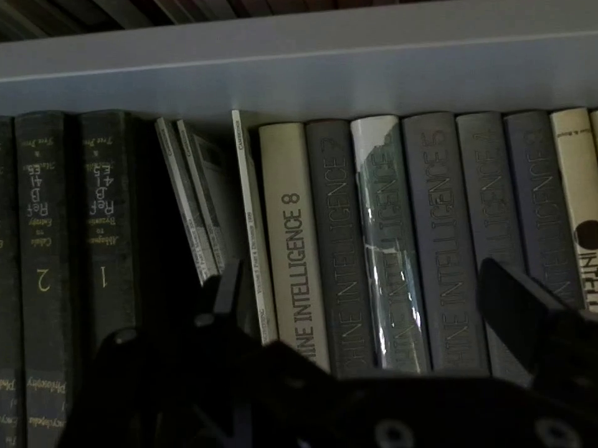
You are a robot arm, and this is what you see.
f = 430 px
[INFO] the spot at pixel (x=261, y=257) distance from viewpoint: 34.5 cm
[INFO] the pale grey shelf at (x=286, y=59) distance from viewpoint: 25.5 cm
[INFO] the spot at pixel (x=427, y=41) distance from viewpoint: 24.7 cm
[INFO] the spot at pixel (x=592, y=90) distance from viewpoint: 32.0 cm
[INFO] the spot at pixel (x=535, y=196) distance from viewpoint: 35.0 cm
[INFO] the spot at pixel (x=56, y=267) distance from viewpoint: 30.8 cm
